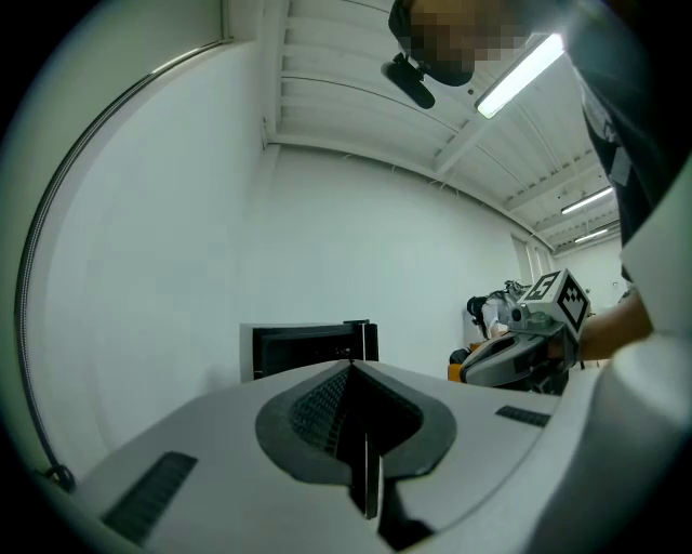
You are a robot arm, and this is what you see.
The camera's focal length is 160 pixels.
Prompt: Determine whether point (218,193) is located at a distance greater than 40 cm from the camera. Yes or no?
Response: yes

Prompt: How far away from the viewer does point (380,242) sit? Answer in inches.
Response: 58.6 in or so.

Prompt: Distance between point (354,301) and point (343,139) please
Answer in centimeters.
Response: ~169.3 cm

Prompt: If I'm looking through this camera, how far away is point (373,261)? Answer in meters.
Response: It's 1.433 m away.

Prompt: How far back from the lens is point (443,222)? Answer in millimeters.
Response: Roughly 1781 mm from the viewpoint.

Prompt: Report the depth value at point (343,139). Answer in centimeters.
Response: The camera is 145.5 cm from point (343,139).

